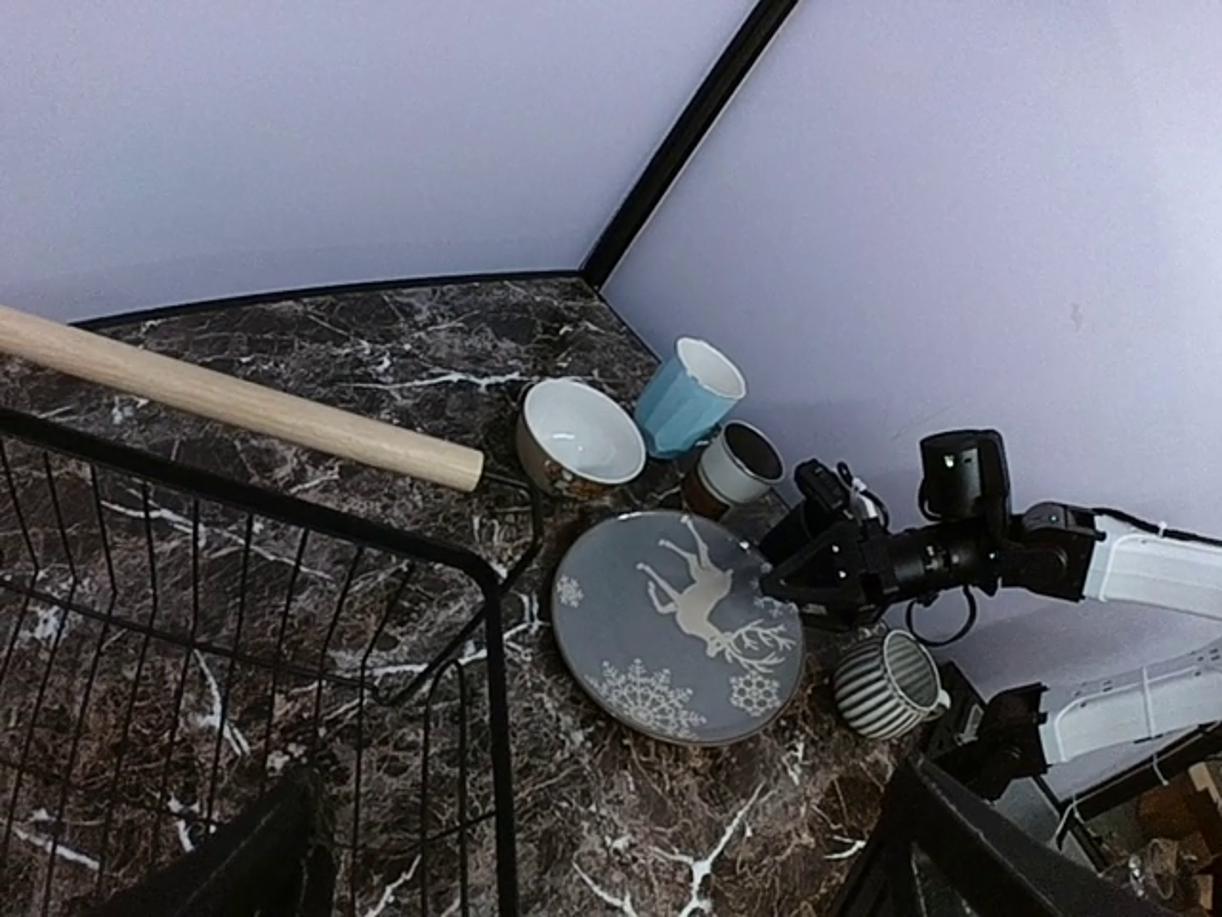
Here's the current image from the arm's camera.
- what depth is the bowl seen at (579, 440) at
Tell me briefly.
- The depth is 59.3 centimeters.
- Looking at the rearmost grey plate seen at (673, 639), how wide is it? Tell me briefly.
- Approximately 21.4 centimeters.
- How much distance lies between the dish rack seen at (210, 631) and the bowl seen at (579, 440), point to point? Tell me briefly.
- Roughly 35.5 centimeters.
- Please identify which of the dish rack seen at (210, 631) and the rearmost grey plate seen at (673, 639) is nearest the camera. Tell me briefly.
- The dish rack is in front.
